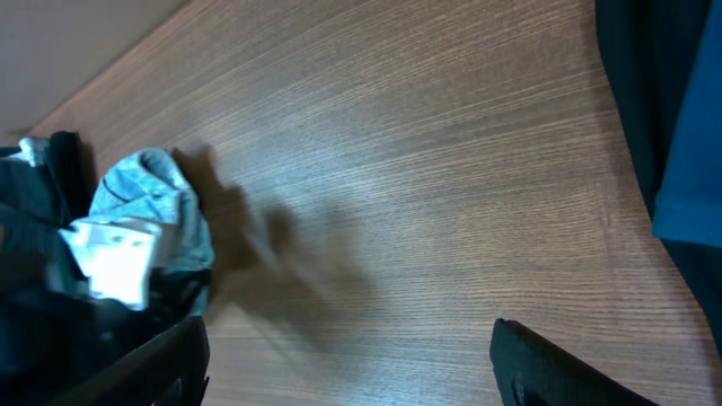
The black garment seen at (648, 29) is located 23.4 centimeters from the end effector's fingertips.
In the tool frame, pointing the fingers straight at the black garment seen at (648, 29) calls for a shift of 16.1 centimeters to the right and 7.4 centimeters up.
